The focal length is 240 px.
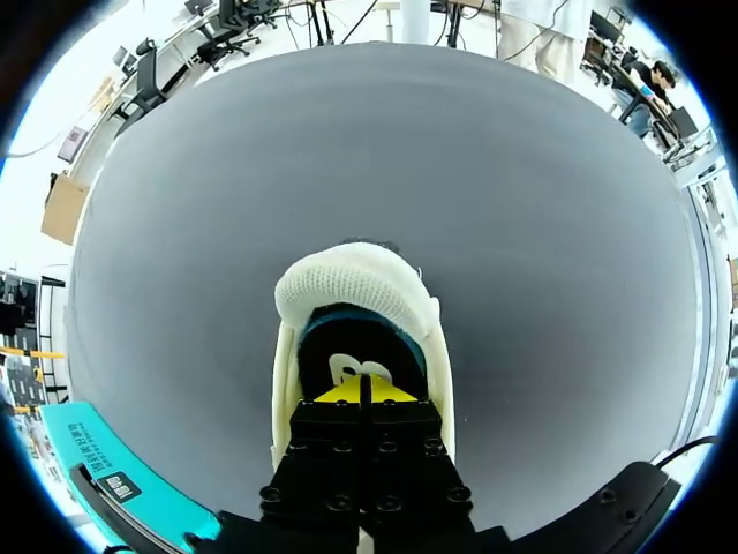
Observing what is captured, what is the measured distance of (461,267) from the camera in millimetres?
174

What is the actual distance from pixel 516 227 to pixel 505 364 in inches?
4.42

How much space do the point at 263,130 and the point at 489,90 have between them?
283 mm

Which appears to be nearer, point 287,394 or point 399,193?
point 287,394

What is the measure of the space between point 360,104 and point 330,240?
0.163m

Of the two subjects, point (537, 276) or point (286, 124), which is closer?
point (537, 276)

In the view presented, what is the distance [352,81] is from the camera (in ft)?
0.729

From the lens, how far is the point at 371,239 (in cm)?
18.4

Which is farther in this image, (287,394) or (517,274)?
(517,274)

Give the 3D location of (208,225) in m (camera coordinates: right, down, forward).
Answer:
(-0.159, -0.057, 0.202)

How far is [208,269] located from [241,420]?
0.140 m

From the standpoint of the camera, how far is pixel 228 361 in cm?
17.6

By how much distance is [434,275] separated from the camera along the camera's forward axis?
0.573ft

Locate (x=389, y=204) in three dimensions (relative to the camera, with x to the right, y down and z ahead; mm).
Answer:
(18, -62, 188)

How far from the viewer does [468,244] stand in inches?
6.96

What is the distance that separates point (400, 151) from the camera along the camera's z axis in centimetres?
19.6

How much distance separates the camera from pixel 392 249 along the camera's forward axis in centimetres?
18.1

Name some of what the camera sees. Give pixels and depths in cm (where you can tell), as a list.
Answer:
- dark insole [347, 359]: 10.2 cm
- shoe [347, 283]
